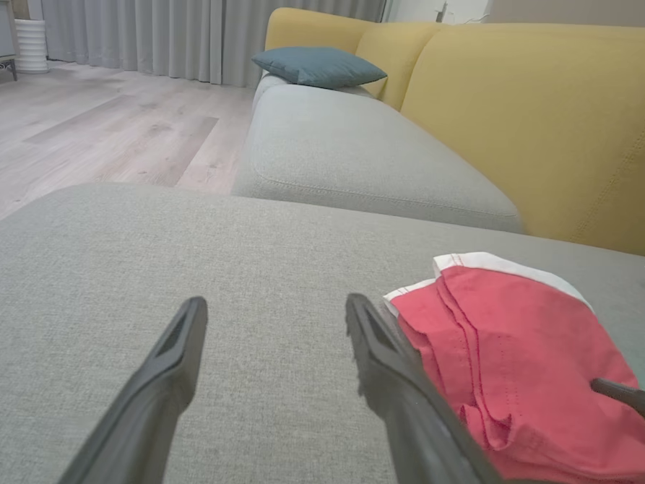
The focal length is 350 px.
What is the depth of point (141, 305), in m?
0.26
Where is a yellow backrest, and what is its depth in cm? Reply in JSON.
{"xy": [583, 110], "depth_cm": 60.7}
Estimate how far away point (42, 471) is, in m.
0.17
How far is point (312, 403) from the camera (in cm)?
20.9
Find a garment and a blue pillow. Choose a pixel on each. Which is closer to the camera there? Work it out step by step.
Garment: at (503, 331), depth ~ 20.8 cm
Blue pillow: at (323, 67), depth ~ 153.4 cm
Compare the depths: 20.8 < 153.4
Closer: garment
